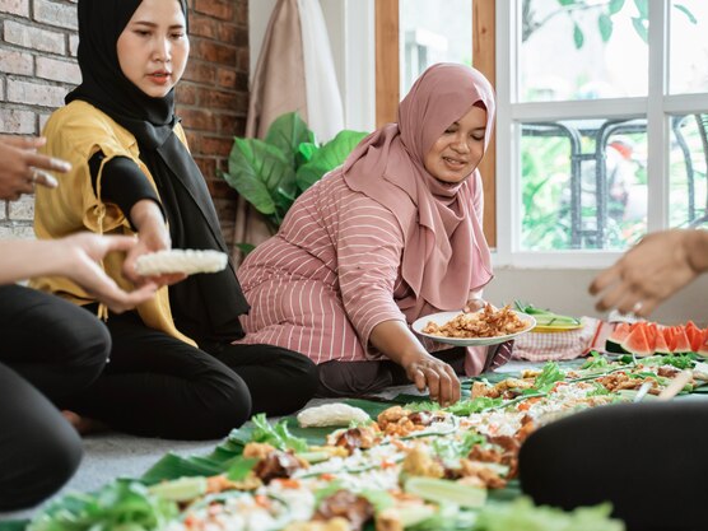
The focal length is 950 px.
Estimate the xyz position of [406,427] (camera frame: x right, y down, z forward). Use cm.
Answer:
(10, 32, 186)

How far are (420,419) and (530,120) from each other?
2.70 m

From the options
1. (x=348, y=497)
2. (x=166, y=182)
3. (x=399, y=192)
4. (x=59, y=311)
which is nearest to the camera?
(x=348, y=497)

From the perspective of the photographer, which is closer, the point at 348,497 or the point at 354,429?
the point at 348,497

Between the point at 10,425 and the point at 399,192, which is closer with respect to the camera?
the point at 10,425

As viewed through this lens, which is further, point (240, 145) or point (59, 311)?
point (240, 145)

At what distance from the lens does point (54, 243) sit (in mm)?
1398

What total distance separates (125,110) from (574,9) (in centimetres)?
267

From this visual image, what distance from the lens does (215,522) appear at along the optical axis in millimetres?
1248

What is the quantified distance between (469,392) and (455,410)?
486 millimetres

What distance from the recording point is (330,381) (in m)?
2.58

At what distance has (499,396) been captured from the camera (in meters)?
2.32

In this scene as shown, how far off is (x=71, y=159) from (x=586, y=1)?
291 centimetres

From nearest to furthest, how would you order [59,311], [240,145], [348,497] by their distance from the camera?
[348,497] → [59,311] → [240,145]

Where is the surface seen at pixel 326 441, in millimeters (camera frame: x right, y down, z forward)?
(-53, 342, 1851)

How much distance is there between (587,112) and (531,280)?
2.59 feet

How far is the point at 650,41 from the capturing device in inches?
161

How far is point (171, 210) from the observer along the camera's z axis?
2255mm

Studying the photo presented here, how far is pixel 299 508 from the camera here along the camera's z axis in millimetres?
1306

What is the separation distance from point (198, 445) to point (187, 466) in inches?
12.7

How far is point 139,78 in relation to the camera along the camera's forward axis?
2.19 metres

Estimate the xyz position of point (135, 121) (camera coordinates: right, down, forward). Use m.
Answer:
(-0.50, -0.33, 2.20)

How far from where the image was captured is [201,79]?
4183 mm
